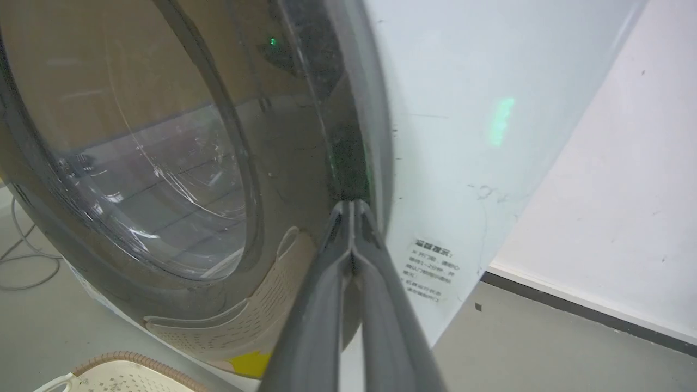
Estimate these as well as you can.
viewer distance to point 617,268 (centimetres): 65.4
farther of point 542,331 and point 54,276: point 542,331
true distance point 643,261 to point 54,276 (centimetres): 143.9
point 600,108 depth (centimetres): 50.4
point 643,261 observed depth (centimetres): 62.5
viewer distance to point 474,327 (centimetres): 67.9
